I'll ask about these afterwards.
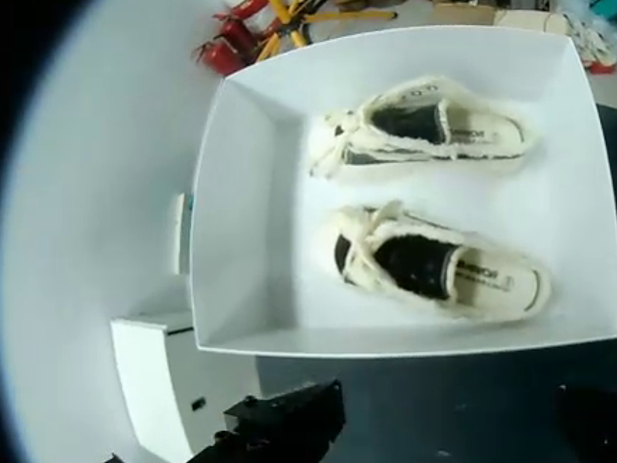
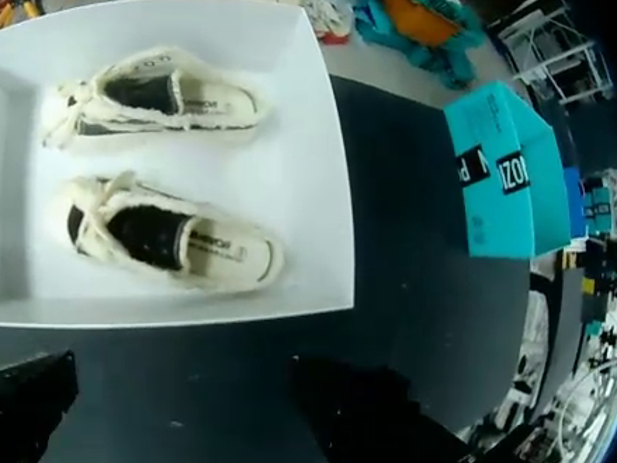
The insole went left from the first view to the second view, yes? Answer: yes
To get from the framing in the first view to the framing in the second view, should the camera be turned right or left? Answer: right
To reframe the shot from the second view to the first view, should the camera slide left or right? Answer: left
